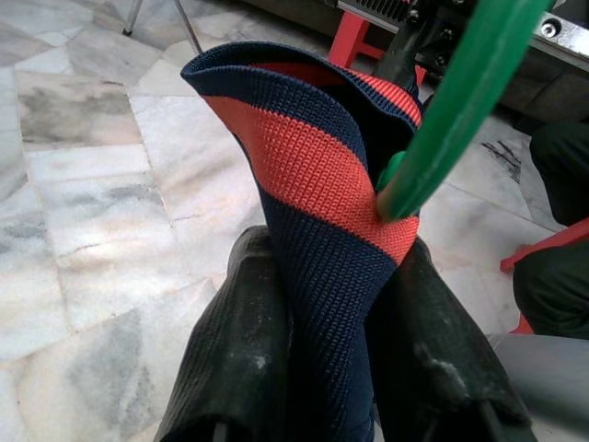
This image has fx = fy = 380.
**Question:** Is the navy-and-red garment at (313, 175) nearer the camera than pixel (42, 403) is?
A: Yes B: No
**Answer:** A

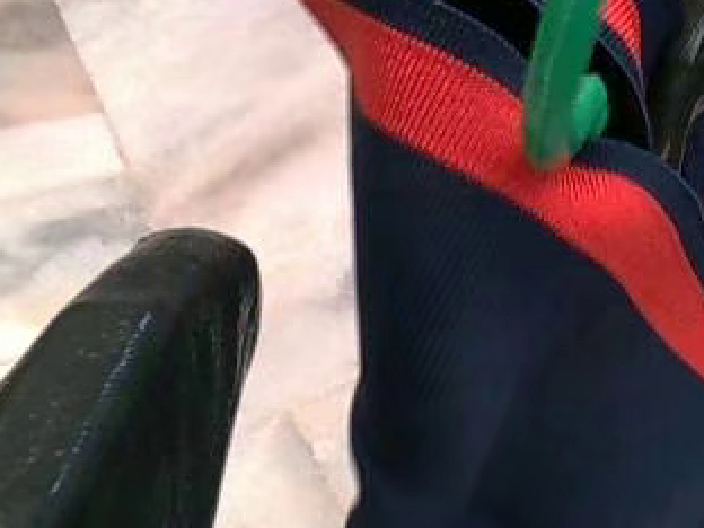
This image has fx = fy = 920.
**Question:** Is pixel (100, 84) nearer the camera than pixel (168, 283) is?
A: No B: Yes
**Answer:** A

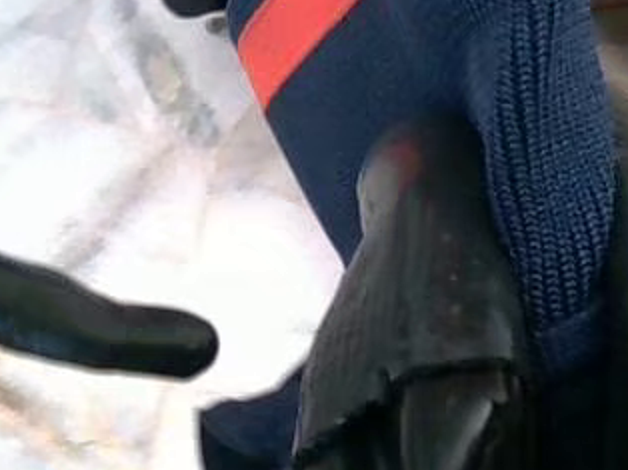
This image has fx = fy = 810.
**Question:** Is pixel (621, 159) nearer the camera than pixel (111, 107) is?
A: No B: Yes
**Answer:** B

